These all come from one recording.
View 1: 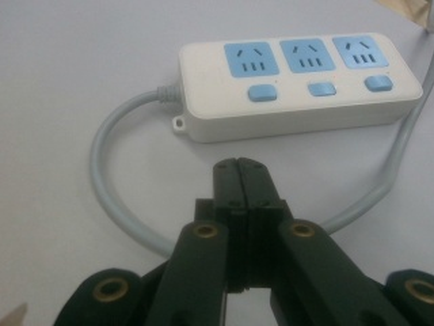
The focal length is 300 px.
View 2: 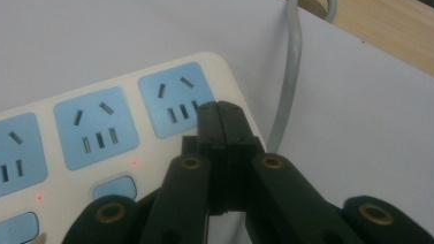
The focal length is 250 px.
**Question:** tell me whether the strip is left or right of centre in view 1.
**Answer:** Right.

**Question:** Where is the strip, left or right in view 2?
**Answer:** Left.

